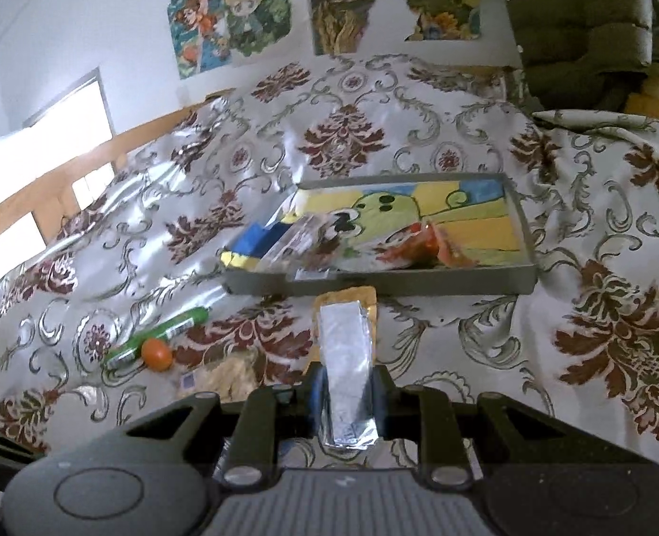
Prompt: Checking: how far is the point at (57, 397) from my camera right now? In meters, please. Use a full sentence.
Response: The distance from the camera to the point at (57, 397) is 0.269 m.

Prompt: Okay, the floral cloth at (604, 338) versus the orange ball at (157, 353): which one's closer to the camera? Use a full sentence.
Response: Depth-wise, of the floral cloth at (604, 338) and the orange ball at (157, 353), the nearer is the floral cloth.

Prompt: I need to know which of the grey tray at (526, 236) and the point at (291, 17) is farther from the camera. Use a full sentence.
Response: Depth comparison of the grey tray at (526, 236) and the point at (291, 17): the farther is the point at (291, 17).

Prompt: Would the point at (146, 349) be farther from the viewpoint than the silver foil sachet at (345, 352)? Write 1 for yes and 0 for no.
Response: 1

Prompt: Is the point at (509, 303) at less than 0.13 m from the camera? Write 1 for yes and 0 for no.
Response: 0

